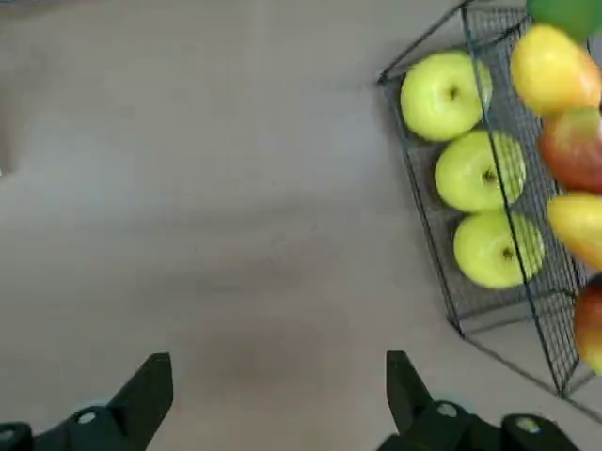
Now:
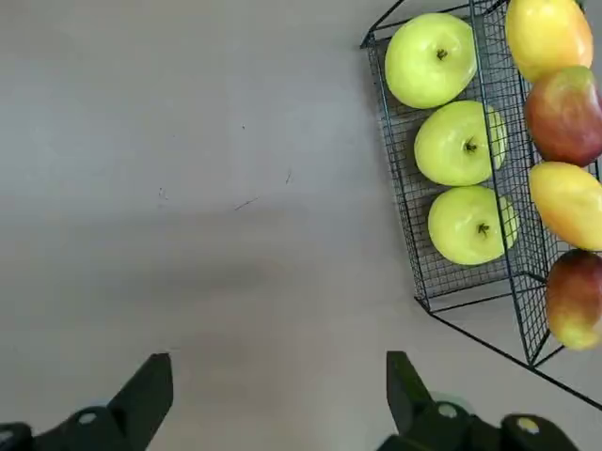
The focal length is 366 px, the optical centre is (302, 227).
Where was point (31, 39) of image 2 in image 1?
[82, 103]
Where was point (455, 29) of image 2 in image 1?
[465, 70]
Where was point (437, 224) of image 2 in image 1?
[462, 248]
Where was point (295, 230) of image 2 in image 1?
[325, 259]
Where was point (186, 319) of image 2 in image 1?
[227, 346]
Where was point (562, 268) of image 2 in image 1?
[590, 296]
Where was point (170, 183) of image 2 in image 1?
[207, 222]
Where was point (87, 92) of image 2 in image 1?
[130, 145]
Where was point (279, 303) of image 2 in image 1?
[313, 328]
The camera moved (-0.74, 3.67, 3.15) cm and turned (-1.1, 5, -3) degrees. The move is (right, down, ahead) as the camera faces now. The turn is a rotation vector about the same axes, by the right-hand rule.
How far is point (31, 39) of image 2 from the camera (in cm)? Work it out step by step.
Same point in image 1: (82, 103)
Lens distortion: small
Corrected for the turn = (82, 103) rotated by (1.1, -5, 3) degrees = (42, 75)
Disparity in y = 75 - 39 = 36 px
Pixels from centre = 75 - 227 = -152 px
Depth = (focal length * move down - pixels from centre * move ahead) / disparity = (366 * 3.67 - (-152) * 3.15) / 36 = (1343.22 - (-478.8)) / 36 = 1822.02 / 36 = 50.6 cm
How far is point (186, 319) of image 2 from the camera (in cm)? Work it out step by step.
Same point in image 1: (227, 346)
Lens distortion: small
Corrected for the turn = (227, 346) rotated by (1.1, -5, 3) degrees = (187, 336)
Disparity in y = 336 - 319 = 17 px
Pixels from centre = 336 - 227 = 109 px
Depth = (focal length * move down - pixels from centre * move ahead) / disparity = (366 * 3.67 - 109 * 3.15) / 17 = (1343.22 - 343.35) / 17 = 999.87 / 17 = 58.8 cm
